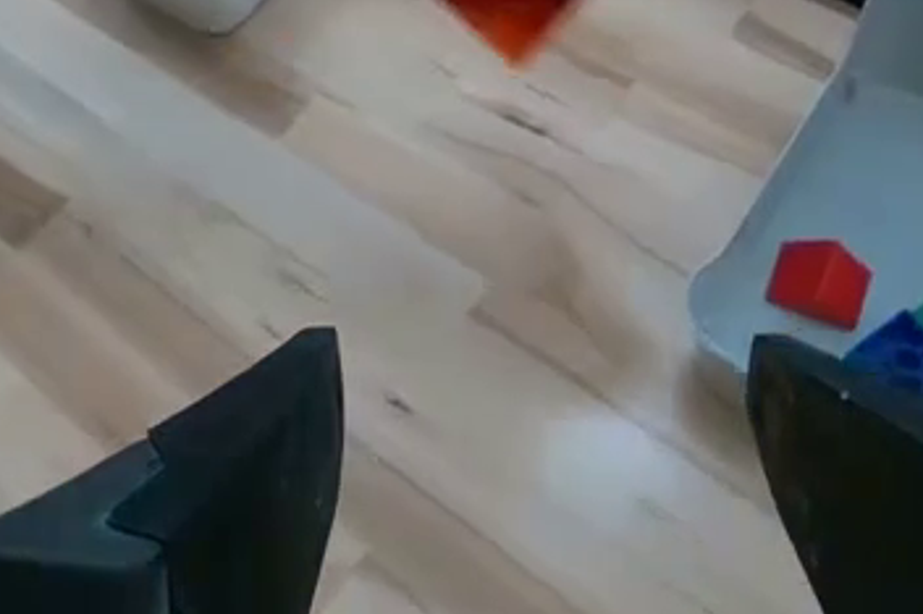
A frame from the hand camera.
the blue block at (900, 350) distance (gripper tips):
28.8 cm.
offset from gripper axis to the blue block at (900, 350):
16.2 cm to the right and 11.4 cm down.
